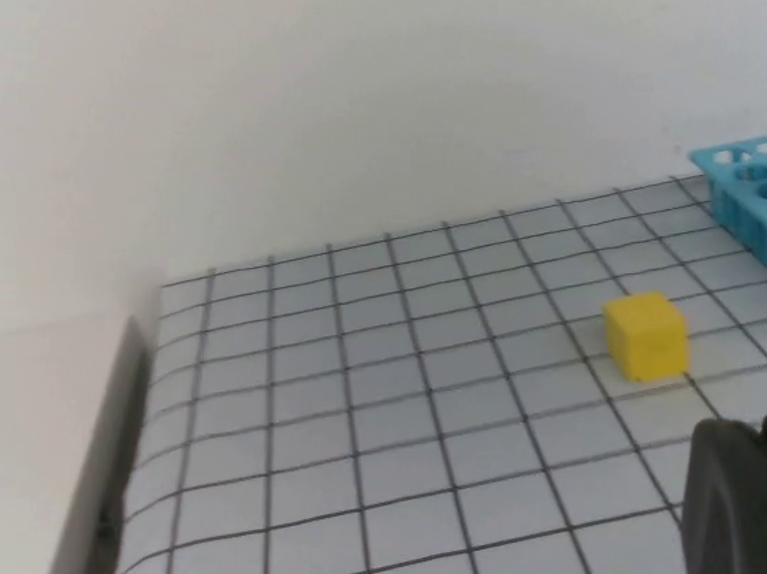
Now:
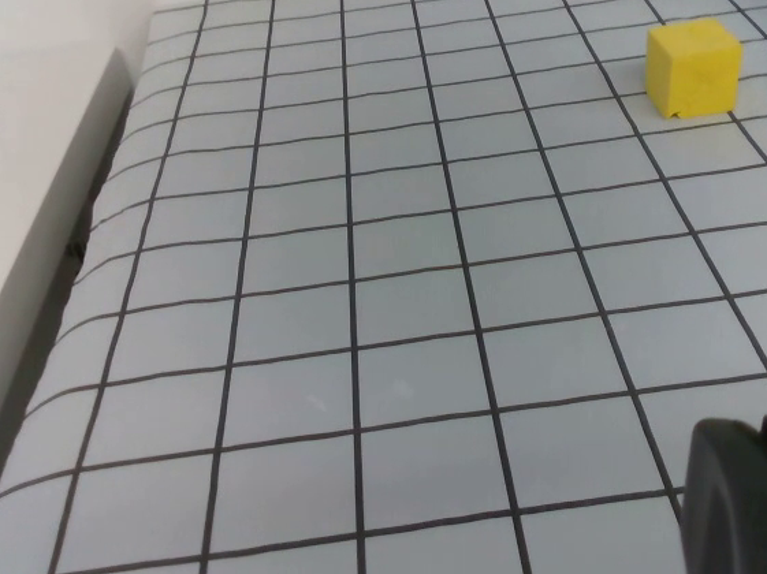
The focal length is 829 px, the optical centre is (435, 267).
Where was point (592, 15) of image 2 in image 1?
[553, 273]
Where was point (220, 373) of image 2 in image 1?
out of view
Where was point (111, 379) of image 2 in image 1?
out of view
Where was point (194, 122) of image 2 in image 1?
[210, 405]
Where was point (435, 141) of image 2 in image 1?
[429, 413]
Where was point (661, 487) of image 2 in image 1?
out of view
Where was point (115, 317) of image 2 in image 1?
out of view
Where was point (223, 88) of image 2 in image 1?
[232, 365]
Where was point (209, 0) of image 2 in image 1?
[214, 271]
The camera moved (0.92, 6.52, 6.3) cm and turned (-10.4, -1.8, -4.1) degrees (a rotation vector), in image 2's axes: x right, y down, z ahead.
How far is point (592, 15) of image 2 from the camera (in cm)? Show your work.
Same point in image 1: (553, 273)
Lens distortion: small
Corrected for the turn = (553, 273) rotated by (10.4, 1.8, 4.1) degrees = (586, 130)
Shift in y = 130 - 15 = 115 px
Pixels from centre = 130 - 267 = -137 px
Depth = (focal length × move down - pixels from centre × move ahead) / shift = (829 × 6.52 - (-137) × 6.3) / 115 = (5405.08 - (-863.1)) / 115 = 6268.18 / 115 = 54.5 cm
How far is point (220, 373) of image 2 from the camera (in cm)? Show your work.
Same point in image 1: out of view, so can't triangulate
Depth by eye ≈ 33.5 cm
